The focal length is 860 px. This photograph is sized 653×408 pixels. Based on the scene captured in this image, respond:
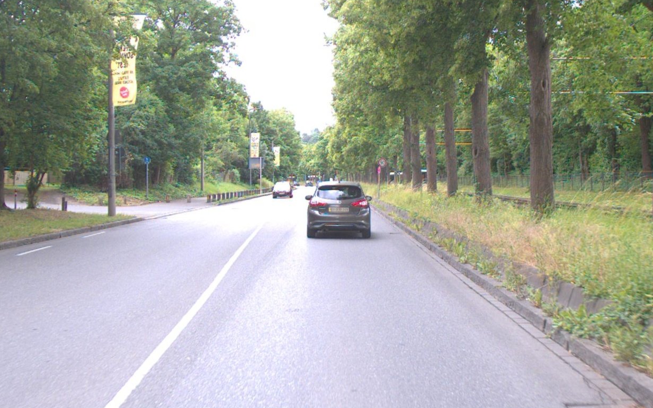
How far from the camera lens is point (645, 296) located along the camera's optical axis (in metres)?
7.60

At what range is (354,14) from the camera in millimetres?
24063

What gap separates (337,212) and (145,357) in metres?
15.3

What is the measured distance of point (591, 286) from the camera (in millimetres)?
8881

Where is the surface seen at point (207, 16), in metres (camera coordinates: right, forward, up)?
(-8.67, 62.14, 12.99)

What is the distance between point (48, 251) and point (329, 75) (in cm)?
2037

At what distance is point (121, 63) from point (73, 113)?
319cm

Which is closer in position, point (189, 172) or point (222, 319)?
point (222, 319)

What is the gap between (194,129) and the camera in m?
61.1

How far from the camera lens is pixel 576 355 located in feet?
25.1

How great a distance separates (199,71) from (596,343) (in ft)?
189

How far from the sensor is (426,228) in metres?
25.4

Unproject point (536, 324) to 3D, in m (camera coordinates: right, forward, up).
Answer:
(2.31, 9.34, -1.26)

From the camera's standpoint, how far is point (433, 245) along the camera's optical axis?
19731mm

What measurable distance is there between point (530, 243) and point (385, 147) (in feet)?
181

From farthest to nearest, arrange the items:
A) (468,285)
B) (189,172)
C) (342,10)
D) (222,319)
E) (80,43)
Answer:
(189,172) > (342,10) > (80,43) > (468,285) > (222,319)

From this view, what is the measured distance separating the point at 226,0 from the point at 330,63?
26605 millimetres

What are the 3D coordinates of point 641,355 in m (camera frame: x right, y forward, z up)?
(2.48, 6.68, -1.14)

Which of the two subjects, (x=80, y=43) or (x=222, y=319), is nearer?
(x=222, y=319)

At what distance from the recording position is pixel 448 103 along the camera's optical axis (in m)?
33.3

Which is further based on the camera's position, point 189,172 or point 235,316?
point 189,172

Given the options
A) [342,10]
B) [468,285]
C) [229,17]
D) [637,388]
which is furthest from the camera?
[229,17]

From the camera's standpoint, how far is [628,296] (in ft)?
25.7
